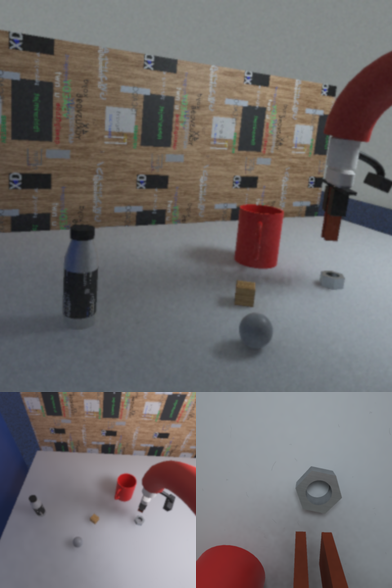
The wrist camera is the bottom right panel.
**Tell me the distance from the viewpoint to point (199, 448). A rough figure will do. Say it as you would aloud.**
Eighteen centimetres

**Could you work out the distance between point (286, 463) and the nut at (322, 501)? A rough figure will do. Say it as you would aloud.**
Five centimetres

**What's the depth to the nut at (322, 501)? A rough figure will do. Say it as you would aloud.**
Eighteen centimetres

**From the camera's point of view, is point (332, 514) more than 27 centimetres away? Answer yes or no.**
No

**Which object, point (285, 519) or point (206, 424), has more distance to the camera?**
Point (285, 519)

**I want to know how far point (274, 457) is from the camera. A rough figure will do. Say it as you would aloud.**
Eighteen centimetres

**Range to point (212, 491)? A rough figure will do. Say it as you would aloud.**
Twenty centimetres

**Please estimate how far point (274, 457) lies from point (199, 448). A rough figure will do. Say it as you would aloud.**
Seven centimetres

